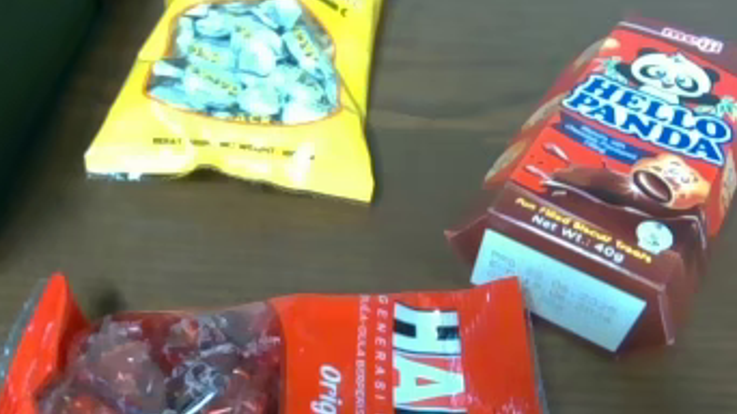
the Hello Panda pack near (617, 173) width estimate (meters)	0.075
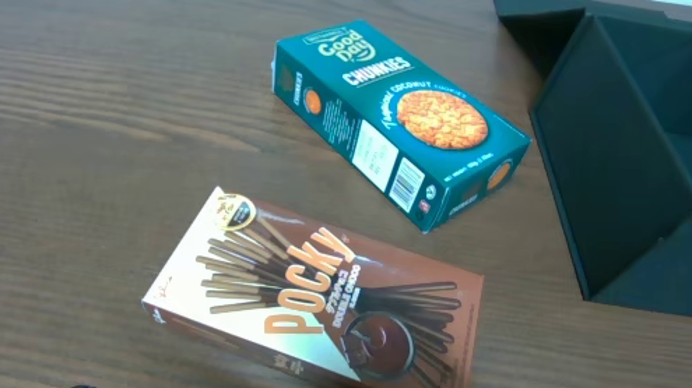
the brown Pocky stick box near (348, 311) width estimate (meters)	0.075
